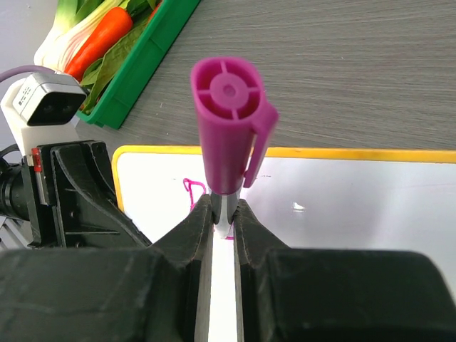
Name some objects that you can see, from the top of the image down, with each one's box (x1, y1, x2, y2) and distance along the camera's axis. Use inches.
green plastic basket: [78, 0, 200, 130], 19.1 in
green leafy vegetable: [33, 0, 81, 66], 19.4 in
orange carrot: [65, 7, 133, 81], 18.8 in
green leafy vegetable: [83, 17, 147, 114], 19.2 in
whiteboard with yellow frame: [113, 146, 456, 293], 6.4 in

